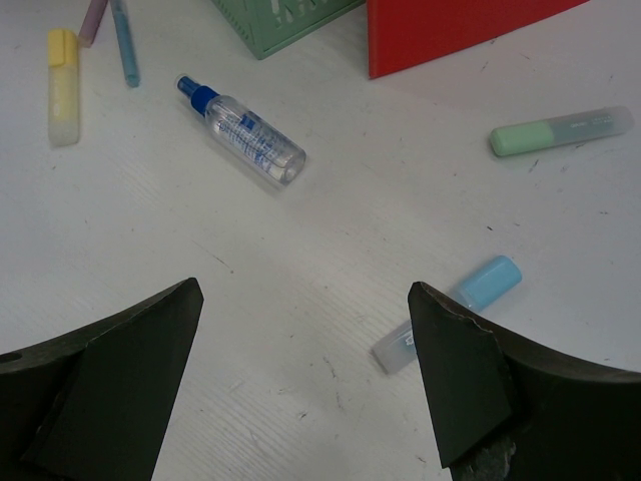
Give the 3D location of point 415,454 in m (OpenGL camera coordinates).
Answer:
(0.063, -0.138, -0.258)

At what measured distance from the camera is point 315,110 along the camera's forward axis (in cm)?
34.0

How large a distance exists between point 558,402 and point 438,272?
0.791 ft

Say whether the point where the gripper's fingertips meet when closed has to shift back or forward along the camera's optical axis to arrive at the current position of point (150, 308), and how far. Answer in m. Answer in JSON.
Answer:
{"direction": "back", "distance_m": 0.039}

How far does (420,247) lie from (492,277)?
0.056 meters

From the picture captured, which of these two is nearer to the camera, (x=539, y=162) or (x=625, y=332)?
(x=625, y=332)

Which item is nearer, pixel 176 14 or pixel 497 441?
pixel 497 441

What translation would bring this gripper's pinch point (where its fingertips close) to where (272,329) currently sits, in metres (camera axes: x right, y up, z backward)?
(-0.028, -0.044, -0.136)

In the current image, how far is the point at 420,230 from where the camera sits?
30.5 centimetres

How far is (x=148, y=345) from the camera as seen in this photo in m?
0.106

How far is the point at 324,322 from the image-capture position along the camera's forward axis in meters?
0.286

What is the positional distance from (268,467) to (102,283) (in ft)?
0.602

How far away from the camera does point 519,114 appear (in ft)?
1.093

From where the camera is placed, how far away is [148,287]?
0.977ft

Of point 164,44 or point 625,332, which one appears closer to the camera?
point 625,332

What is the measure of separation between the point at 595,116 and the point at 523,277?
149mm

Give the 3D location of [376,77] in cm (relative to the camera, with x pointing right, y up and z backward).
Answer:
(4.9, 14.9, -34.5)

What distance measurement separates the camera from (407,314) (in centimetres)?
28.6

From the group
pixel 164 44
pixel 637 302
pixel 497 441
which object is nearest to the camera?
pixel 497 441

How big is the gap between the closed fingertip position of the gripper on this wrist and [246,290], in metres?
0.154

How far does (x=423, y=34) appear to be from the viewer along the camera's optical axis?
32.5cm

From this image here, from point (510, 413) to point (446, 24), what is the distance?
34.0 cm

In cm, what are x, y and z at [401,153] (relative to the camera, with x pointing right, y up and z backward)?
(6.7, 7.7, -32.5)

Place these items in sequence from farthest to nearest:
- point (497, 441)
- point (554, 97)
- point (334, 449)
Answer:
point (554, 97), point (334, 449), point (497, 441)

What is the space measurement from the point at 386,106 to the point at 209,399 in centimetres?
27.3

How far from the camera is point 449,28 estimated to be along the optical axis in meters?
0.329

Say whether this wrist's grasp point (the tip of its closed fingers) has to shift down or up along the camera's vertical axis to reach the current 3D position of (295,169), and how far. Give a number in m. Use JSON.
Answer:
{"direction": "up", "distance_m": 0.077}
